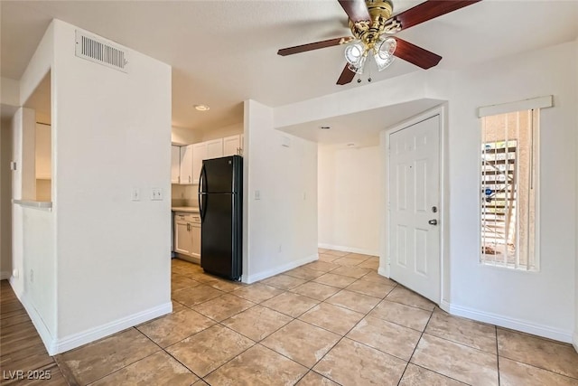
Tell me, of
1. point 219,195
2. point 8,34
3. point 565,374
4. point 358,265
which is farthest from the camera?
point 358,265

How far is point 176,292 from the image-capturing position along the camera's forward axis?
10.2 feet

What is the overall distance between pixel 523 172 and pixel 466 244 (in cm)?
80

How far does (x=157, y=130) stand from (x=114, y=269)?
4.17 ft

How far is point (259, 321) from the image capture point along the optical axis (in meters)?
2.41

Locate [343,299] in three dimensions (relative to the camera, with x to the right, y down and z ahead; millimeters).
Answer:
(609, 1187, 2926)

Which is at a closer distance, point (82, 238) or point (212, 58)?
point (82, 238)

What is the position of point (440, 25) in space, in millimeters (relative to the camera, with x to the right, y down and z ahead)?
(1097, -1212, 1904)

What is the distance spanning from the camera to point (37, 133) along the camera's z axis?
347 cm

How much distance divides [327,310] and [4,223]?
14.4ft

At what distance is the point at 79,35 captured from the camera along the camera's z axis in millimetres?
1979

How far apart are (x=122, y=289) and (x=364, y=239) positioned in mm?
4092

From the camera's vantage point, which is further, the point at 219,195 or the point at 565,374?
the point at 219,195

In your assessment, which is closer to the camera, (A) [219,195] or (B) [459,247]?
(B) [459,247]

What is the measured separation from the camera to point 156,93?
8.05 feet

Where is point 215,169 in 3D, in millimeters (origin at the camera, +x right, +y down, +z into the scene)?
(-1026, -327, 3660)

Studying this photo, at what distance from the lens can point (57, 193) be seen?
1891 mm

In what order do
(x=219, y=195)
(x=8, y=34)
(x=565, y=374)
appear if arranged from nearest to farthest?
1. (x=565, y=374)
2. (x=8, y=34)
3. (x=219, y=195)

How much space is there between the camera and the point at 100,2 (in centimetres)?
170

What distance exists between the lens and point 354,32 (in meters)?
1.69

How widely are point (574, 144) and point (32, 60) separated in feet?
15.4

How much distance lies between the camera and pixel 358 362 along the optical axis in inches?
71.8

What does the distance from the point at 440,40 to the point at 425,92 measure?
57cm
